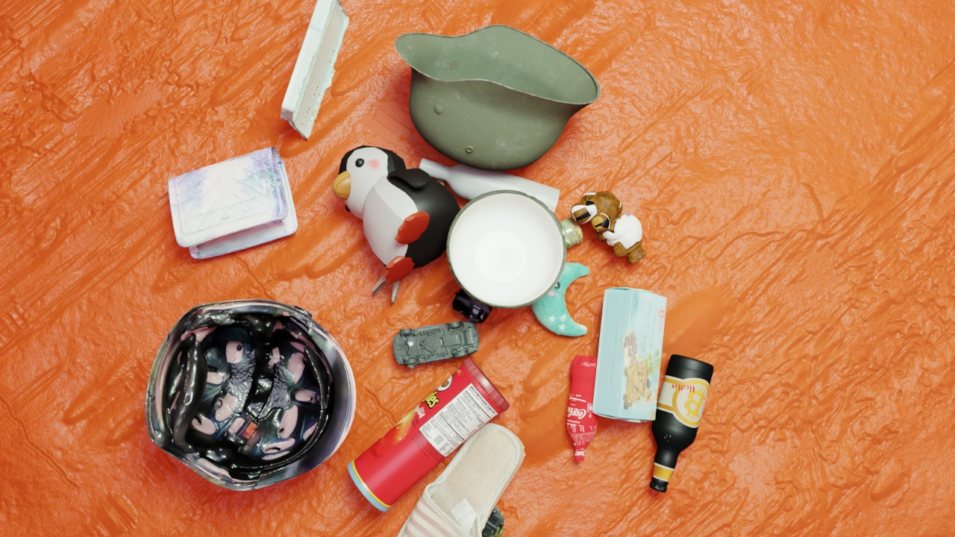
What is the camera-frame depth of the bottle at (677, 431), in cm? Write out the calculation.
Edge pixels: (693, 358), (656, 490)
Real span across the line of sight ≈ 18.5 cm
Span in the image = √((693 − 656)² + (490 − 358)²) = 137 px
Focal length ≈ 680 px
Distance from the camera = focal length × real span ÷ span in the image = 680 × 18.5 ÷ 137 = 91.8 cm
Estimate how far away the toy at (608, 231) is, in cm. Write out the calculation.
Edge pixels: (581, 199), (645, 253)
Real span across the line of sight ≈ 11.6 cm
Span in the image = √((645 − 581)² + (253 − 199)²) = 84 px
Distance from the camera = focal length × real span ÷ span in the image = 680 × 11.6 ÷ 84 = 93.9 cm
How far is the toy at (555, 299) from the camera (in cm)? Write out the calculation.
Edge pixels: (567, 262), (567, 336)
Real span across the line of sight ≈ 10.4 cm
Span in the image = 336 − 262 = 74 px
Distance from the camera = focal length × real span ÷ span in the image = 680 × 10.4 ÷ 74 = 95.6 cm
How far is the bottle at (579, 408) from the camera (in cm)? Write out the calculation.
Edge pixels: (581, 355), (581, 461)
Real span across the line of sight ≈ 14.5 cm
Span in the image = 461 − 355 = 106 px
Distance from the camera = focal length × real span ÷ span in the image = 680 × 14.5 ÷ 106 = 93.0 cm
